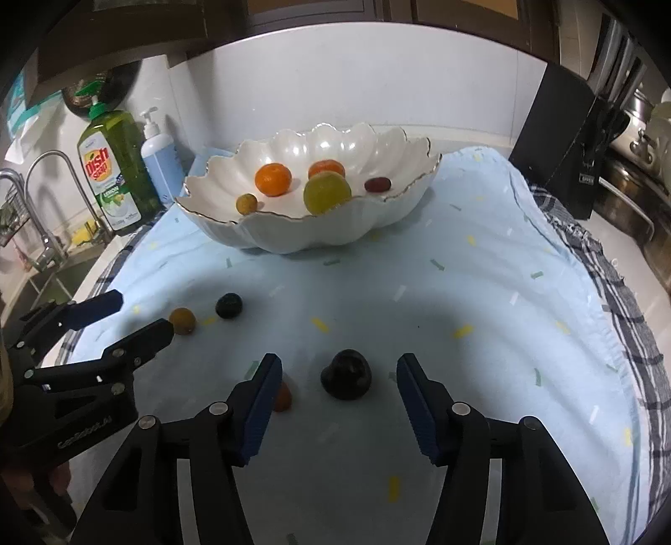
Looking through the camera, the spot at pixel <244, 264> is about 233 mm away.
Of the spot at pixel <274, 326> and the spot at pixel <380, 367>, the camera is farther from the spot at pixel <274, 326>.
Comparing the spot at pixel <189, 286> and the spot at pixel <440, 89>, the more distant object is the spot at pixel <440, 89>.
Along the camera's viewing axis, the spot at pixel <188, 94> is 283 mm out.
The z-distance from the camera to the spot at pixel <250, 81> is 288 mm.
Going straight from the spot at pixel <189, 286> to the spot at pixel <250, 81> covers 328 mm.
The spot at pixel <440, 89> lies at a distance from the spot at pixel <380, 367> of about 425 mm.
